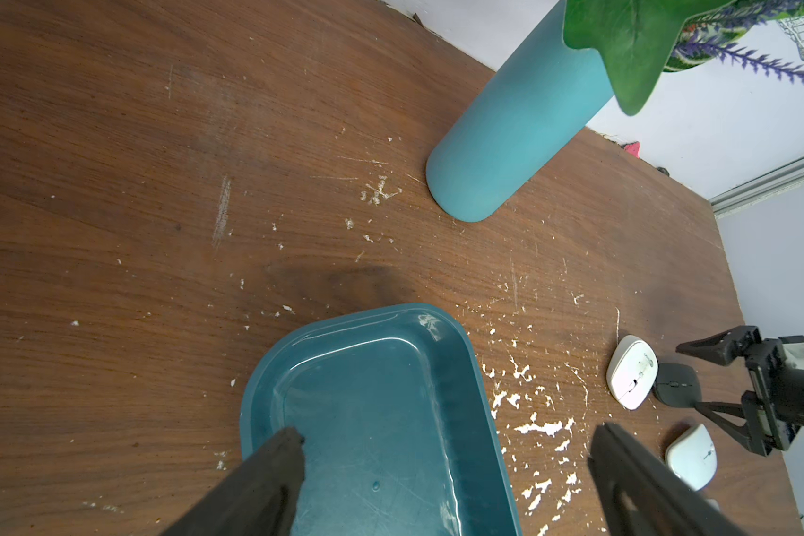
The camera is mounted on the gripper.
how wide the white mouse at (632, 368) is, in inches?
2.4 in.
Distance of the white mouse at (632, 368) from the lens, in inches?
16.2 in.
